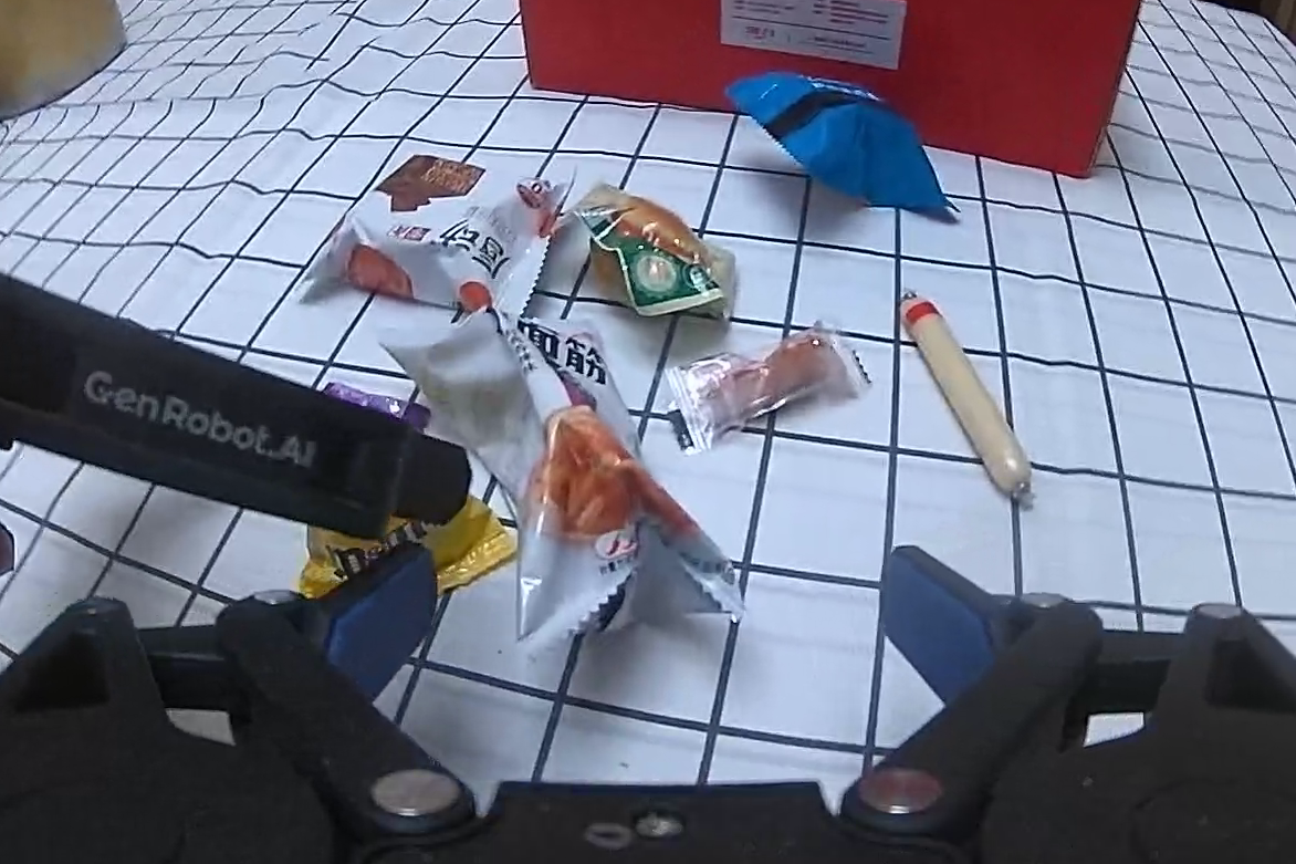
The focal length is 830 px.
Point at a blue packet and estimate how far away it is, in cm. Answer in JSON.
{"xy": [842, 131], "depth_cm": 28.0}
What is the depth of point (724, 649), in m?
0.194
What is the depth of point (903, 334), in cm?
26.9
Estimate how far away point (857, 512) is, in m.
0.221
